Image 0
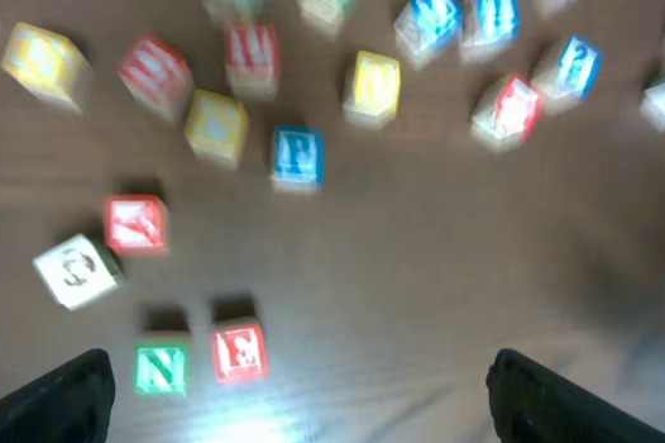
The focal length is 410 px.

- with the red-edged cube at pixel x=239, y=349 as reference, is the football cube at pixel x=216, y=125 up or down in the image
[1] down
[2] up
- [2]
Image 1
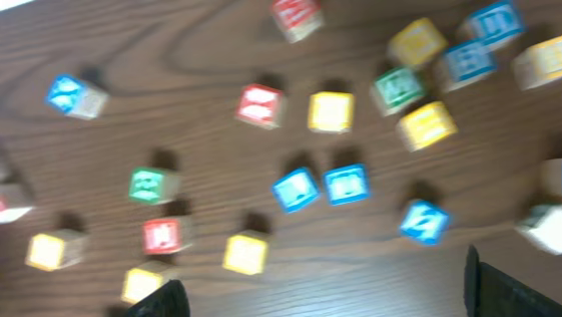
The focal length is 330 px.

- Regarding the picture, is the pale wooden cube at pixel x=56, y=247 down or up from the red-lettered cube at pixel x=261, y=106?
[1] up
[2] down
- [2]
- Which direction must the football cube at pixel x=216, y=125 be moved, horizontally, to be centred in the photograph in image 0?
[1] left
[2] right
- [2]
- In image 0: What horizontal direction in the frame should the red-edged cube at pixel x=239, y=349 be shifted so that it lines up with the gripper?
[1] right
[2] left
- [1]
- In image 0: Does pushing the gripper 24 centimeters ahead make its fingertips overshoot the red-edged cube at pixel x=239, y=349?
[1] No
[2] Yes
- [2]
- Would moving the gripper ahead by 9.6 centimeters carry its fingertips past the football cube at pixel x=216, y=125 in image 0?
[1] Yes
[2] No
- [2]
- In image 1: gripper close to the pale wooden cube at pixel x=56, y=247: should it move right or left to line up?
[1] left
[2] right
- [1]
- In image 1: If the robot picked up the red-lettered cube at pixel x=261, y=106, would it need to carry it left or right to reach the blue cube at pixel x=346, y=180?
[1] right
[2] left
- [1]
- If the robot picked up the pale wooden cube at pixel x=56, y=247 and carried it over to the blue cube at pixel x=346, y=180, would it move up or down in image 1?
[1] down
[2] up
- [2]
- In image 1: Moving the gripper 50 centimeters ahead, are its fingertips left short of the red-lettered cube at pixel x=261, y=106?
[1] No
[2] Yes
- [1]
